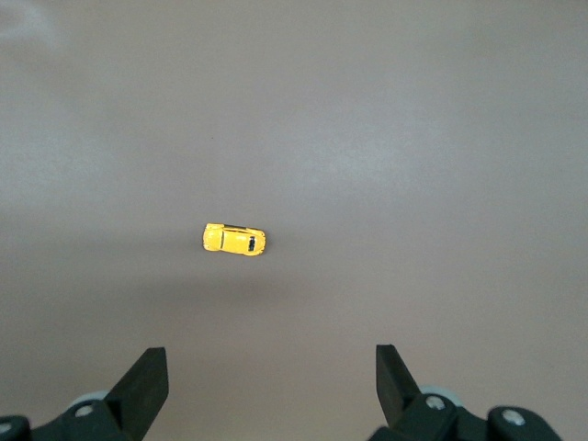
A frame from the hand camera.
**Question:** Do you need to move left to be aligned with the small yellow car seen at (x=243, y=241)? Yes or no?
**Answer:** yes

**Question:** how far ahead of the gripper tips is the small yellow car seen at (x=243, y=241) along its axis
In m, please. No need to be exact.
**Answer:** 0.42 meters

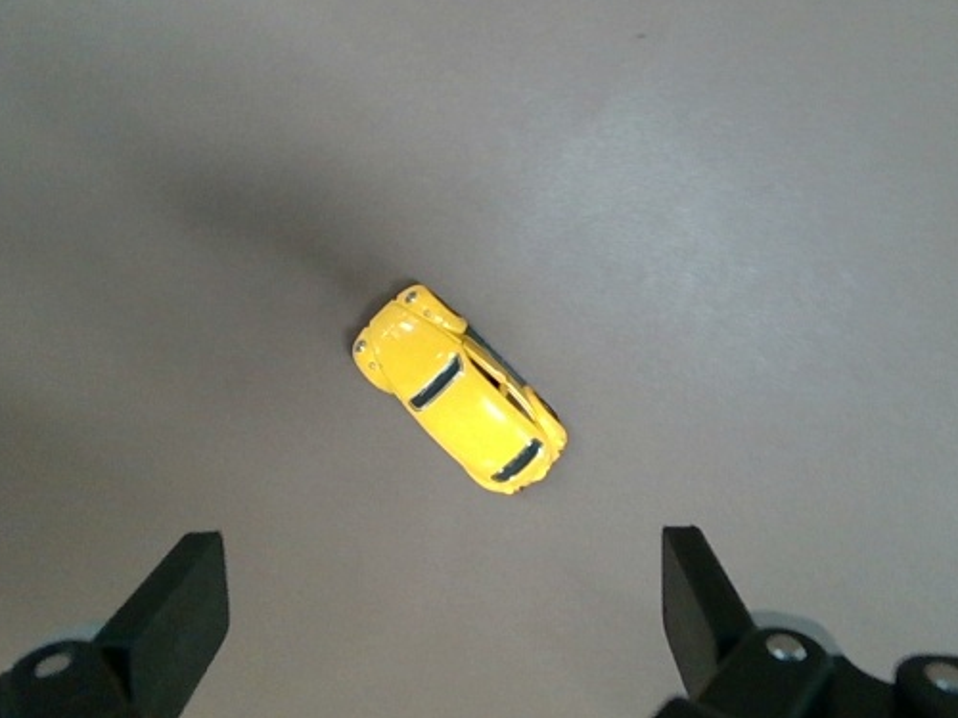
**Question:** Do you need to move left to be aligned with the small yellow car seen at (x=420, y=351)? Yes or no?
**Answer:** yes

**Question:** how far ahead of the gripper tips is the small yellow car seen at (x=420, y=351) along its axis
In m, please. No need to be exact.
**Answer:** 0.14 meters

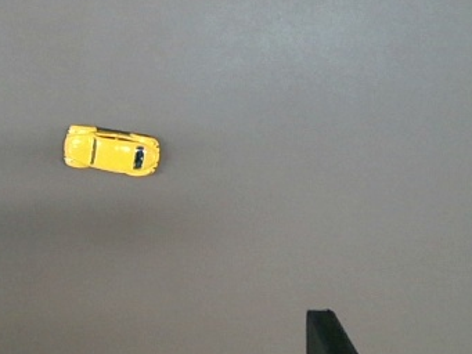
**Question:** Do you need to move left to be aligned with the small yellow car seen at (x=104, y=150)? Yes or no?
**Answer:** yes

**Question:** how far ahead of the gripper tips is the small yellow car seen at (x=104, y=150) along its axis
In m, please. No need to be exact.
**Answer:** 0.41 meters

